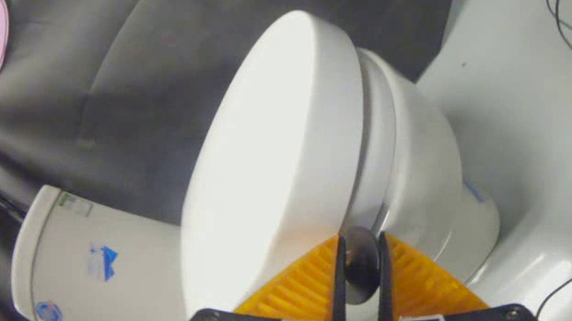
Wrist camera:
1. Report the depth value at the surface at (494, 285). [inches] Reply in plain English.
From the lens, the surface at (494, 285) is about 14.2 inches away.
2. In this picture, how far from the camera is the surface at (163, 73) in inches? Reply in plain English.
The depth at the surface at (163, 73) is 25.1 inches.
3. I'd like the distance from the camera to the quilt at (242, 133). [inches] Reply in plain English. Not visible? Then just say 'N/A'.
N/A
